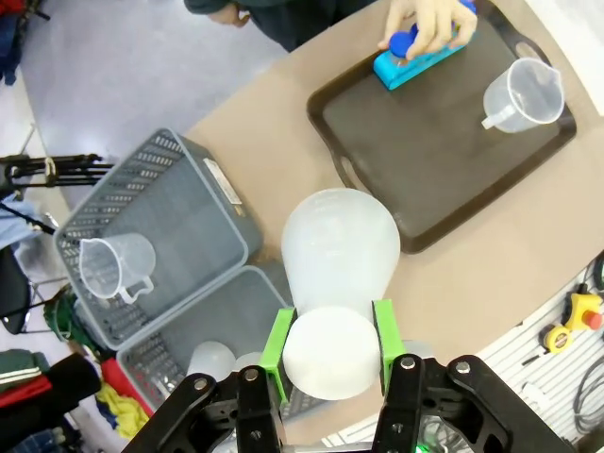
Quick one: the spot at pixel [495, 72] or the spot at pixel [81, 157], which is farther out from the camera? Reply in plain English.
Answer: Looks like the spot at pixel [81, 157].
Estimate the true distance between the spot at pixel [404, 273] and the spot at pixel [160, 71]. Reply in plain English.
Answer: Roughly 155.1 cm.
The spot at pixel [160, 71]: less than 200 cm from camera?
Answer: yes
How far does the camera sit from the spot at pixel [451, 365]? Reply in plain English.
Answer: Roughly 9.8 cm from the viewpoint.
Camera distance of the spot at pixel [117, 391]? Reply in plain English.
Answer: 142.9 cm or so.
